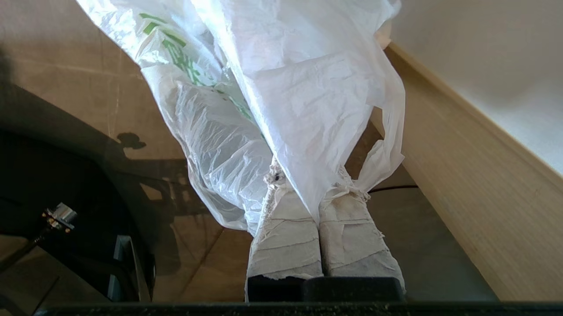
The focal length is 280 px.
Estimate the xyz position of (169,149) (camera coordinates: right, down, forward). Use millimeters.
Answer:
(-210, -20, 537)

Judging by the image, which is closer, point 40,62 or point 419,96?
point 419,96

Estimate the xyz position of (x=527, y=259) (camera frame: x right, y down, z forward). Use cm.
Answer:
(17.2, 7.0, 19.6)

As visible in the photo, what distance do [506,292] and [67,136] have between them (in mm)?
603

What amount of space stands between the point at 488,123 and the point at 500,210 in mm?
77

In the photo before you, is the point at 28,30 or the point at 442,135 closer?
the point at 442,135

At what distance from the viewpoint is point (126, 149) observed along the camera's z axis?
1.693 feet

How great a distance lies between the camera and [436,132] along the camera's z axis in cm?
28.1

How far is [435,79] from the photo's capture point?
0.304m

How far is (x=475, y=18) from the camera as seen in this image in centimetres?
28.6

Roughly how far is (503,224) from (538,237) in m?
0.022

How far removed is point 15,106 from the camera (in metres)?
0.424

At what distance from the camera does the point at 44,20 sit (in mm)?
363

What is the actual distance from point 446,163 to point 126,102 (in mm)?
459

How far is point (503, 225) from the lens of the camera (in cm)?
21.3

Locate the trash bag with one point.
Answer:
[281,87]

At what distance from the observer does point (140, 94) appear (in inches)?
17.98
